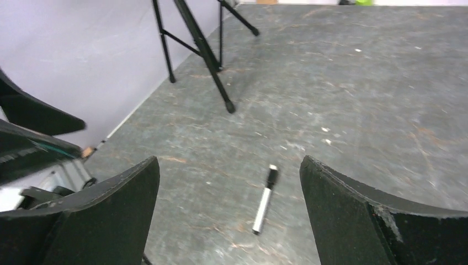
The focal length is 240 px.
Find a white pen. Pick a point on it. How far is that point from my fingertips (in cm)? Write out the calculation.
Where the fingertips would meet: pixel (230, 160), depth ≈ 15.0 cm
White pen: pixel (274, 168), depth ≈ 39.0 cm
Ahead = object depth - fingertip depth = 39.0 - 15.0 = 24.0 cm
Right of the fingertips ≈ 6.9 cm
Down from the fingertips ≈ 4.1 cm
Distance = sqrt(ahead^2 + right^2 + down^2) = sqrt(24.0^2 + 6.9^2 + 4.1^2) = 25.3 cm
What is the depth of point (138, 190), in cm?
11.3
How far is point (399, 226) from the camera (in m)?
0.060
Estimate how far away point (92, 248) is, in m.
0.076
